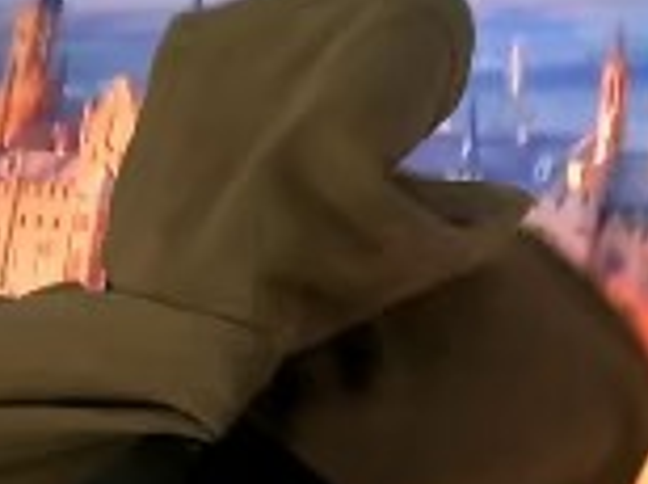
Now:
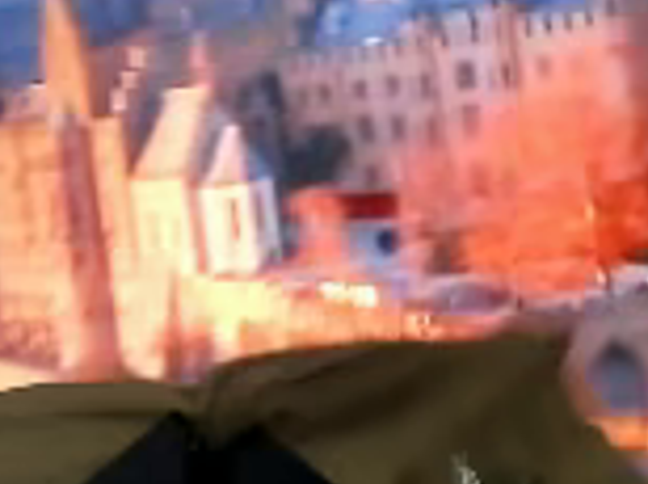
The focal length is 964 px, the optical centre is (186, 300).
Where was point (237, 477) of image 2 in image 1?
on the gripper
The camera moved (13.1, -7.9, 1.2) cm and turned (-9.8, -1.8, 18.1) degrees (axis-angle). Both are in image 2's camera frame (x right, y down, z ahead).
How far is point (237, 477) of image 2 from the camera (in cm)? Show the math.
Same point in image 1: it moves with the camera, so can't triangulate
Depth by eye ≈ 13.4 cm
